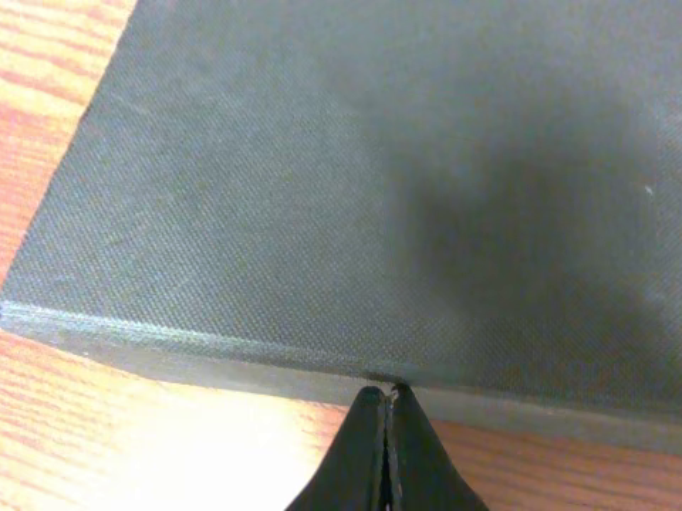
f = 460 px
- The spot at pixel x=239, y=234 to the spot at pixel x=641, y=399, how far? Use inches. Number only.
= 3.4
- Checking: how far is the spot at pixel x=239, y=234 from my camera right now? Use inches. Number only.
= 4.0
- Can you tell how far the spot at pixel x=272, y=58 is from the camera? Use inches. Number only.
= 4.7
